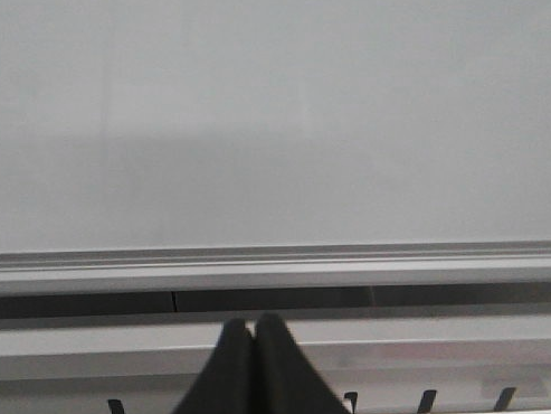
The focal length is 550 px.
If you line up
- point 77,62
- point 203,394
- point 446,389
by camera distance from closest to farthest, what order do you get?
point 203,394
point 77,62
point 446,389

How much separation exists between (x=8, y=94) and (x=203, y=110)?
0.08 metres

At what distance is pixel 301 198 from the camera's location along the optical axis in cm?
24.7

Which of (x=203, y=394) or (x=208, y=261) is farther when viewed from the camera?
(x=208, y=261)

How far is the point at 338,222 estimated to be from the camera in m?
0.25

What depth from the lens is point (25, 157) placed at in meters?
0.22

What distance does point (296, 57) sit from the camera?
0.23 metres

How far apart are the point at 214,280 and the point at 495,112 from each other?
0.14 m

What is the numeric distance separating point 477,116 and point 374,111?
47 mm

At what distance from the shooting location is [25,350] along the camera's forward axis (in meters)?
0.24

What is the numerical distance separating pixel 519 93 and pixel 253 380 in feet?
0.68

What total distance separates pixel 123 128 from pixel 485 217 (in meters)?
0.17

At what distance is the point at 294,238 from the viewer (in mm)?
251

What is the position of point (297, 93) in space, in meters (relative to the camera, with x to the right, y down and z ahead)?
(0.009, -0.048, 0.233)

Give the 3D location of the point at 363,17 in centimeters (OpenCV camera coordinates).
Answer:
(3.6, -7.8, 22.7)

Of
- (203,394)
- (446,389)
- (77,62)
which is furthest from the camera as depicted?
(446,389)

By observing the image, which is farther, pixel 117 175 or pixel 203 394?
pixel 117 175

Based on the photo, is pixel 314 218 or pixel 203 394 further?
pixel 314 218

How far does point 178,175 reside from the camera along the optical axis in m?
0.23

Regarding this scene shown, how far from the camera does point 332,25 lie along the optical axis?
0.746ft

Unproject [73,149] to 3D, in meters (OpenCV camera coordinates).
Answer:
(-0.084, -0.024, 0.225)

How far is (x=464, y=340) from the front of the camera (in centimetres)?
25.1

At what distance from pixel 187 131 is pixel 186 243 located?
0.05 m
